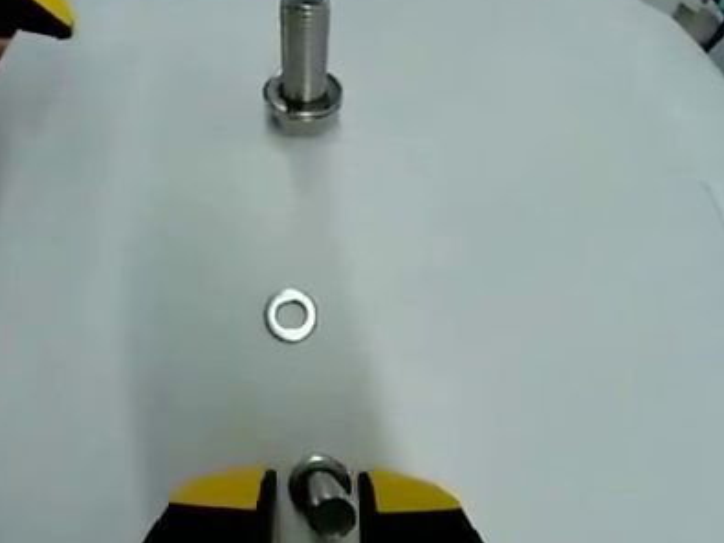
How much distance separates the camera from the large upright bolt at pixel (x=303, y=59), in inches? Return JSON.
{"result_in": 5.5}
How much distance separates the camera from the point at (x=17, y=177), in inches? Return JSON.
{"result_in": 5.8}
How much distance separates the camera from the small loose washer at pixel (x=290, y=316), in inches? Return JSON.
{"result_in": 5.4}
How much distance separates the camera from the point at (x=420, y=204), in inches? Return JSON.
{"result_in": 6.5}
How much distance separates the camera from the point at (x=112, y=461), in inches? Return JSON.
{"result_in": 4.2}
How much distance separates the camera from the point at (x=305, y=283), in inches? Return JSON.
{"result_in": 5.7}
